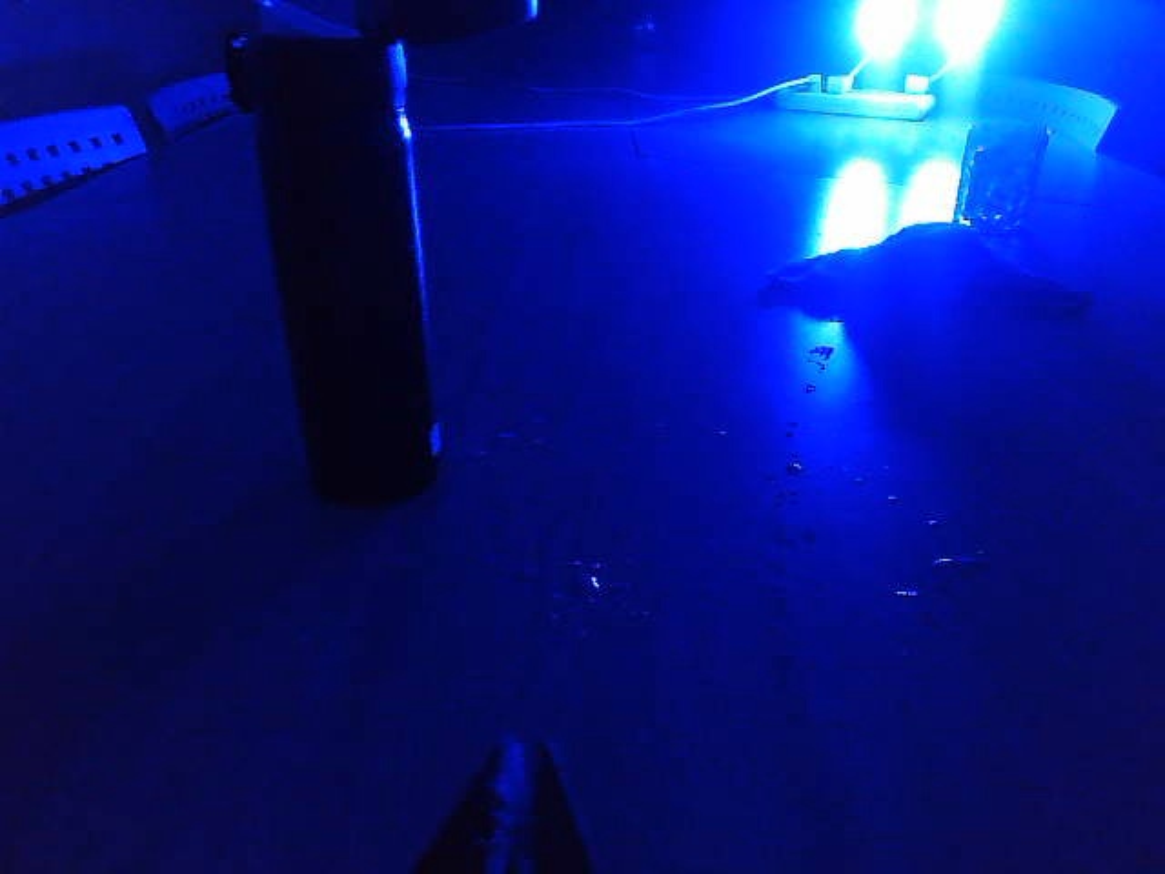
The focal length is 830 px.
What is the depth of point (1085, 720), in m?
0.292
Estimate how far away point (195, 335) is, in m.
0.599
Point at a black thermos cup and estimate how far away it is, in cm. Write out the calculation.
Pixel: (346, 274)
Edge pixels: (314, 34), (356, 502)
Apparent size = √((356 - 314)² + (502 - 34)²) = 470 px
True size ≈ 20.5 cm
Distance = focal length · true size / apparent size = 830 · 20.5 / 470 = 36.2 cm
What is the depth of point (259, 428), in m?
0.476
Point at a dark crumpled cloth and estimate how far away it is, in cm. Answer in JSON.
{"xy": [912, 264], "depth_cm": 70.4}
